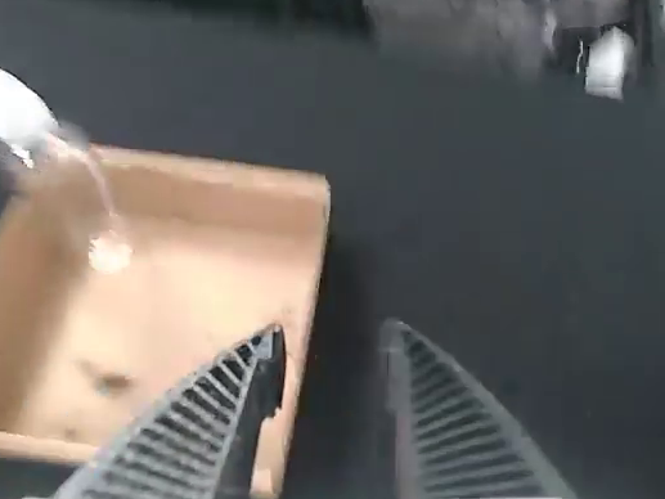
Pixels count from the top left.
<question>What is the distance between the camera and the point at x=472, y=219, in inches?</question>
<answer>13.7</answer>
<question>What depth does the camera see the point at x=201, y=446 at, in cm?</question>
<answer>9.3</answer>
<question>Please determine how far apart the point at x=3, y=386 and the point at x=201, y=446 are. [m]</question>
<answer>0.241</answer>
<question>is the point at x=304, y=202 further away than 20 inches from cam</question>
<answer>no</answer>
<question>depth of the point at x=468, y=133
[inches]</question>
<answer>14.8</answer>
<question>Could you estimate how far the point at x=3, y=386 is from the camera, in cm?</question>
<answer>28.6</answer>
